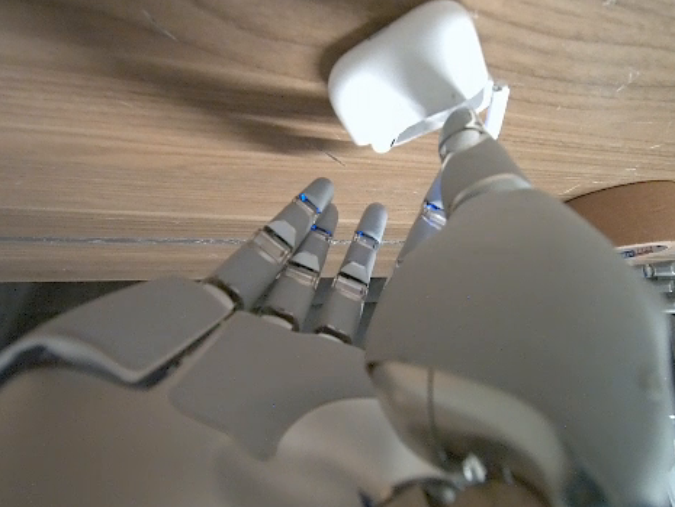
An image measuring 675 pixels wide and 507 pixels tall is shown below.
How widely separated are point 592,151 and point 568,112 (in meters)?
0.065

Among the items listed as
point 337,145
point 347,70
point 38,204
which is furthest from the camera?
point 38,204

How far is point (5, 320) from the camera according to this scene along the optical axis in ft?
1.868

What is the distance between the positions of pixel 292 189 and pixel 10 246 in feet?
1.060

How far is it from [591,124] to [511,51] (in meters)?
0.092

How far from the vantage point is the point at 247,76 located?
14.4 cm

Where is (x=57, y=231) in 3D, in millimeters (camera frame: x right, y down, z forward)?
(-266, -19, 321)

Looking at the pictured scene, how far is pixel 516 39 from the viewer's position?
0.426 feet

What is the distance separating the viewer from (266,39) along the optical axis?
127 mm

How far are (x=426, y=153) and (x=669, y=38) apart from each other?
11.5 centimetres

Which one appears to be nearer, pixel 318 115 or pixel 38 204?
pixel 318 115

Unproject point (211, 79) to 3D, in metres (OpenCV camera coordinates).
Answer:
(-0.054, -0.070, 0.145)

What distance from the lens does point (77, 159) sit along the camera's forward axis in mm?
202

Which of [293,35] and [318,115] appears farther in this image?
[318,115]

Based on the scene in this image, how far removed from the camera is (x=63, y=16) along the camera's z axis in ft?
0.383

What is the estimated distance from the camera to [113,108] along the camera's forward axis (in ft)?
0.528

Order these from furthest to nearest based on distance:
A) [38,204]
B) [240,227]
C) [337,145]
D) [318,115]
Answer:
[240,227] → [38,204] → [337,145] → [318,115]

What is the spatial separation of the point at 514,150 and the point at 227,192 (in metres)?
0.207

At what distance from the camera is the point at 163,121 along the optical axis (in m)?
0.170

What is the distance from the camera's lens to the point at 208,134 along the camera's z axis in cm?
18.2

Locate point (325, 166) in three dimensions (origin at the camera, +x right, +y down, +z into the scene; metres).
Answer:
(-0.007, -0.054, 0.222)

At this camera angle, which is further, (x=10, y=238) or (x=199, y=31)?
(x=10, y=238)

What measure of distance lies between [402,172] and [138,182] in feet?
0.608
